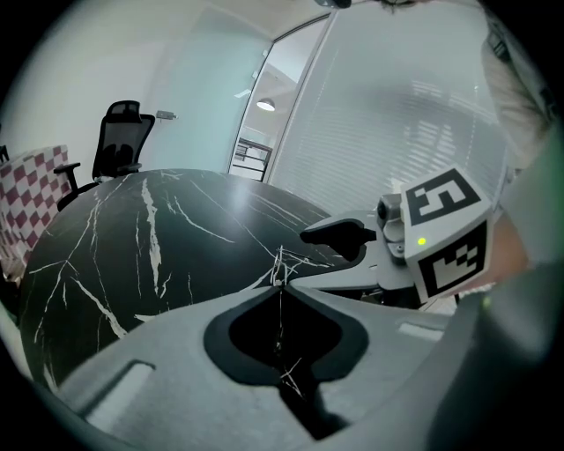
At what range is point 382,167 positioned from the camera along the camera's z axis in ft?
1.418

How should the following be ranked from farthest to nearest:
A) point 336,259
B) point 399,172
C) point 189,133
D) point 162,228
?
point 189,133
point 399,172
point 336,259
point 162,228

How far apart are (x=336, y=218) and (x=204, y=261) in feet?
0.624

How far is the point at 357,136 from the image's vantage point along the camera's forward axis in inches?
19.06

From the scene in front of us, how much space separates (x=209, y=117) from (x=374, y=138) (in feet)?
4.970

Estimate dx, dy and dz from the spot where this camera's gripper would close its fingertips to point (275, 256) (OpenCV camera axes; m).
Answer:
(-0.021, 0.001, 0.108)

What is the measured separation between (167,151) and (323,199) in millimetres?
1534

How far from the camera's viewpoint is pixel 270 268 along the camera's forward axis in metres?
0.192

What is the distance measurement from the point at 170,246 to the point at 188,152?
1.519 meters

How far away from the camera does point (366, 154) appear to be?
0.472 m

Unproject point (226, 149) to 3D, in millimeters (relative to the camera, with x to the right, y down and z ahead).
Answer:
(-671, -884, 1389)

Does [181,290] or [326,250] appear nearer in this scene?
[181,290]

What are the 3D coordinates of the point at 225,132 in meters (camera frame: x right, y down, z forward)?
(-0.652, -1.036, 1.270)

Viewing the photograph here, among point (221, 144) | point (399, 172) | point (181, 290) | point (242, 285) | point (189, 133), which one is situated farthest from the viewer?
point (221, 144)

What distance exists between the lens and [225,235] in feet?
0.717

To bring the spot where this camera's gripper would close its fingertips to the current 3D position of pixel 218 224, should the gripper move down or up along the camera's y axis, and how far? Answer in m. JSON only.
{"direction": "up", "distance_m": 0.053}

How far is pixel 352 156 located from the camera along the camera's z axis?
1.695 feet

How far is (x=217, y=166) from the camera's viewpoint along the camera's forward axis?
56.74 inches

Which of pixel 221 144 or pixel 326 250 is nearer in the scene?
pixel 326 250

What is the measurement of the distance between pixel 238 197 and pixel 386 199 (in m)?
0.364

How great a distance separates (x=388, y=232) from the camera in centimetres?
10.1

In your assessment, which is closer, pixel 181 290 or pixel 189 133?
pixel 181 290

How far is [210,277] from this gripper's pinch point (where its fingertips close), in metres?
0.100

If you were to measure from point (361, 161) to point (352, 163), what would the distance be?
0.044 metres

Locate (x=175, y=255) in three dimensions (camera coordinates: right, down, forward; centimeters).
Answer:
(-14.1, 4.1, 14.6)

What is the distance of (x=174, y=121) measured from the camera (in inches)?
34.76

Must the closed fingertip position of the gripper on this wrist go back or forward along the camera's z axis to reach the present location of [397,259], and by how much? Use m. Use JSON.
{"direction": "back", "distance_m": 0.025}
